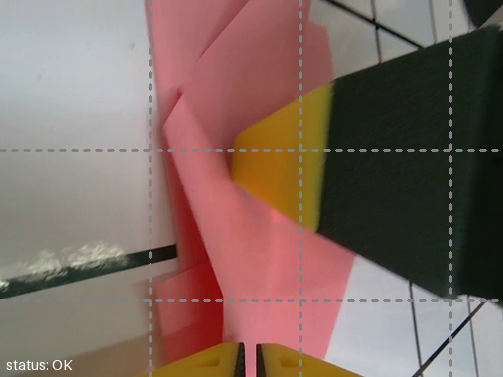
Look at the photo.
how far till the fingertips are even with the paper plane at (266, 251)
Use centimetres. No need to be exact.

4

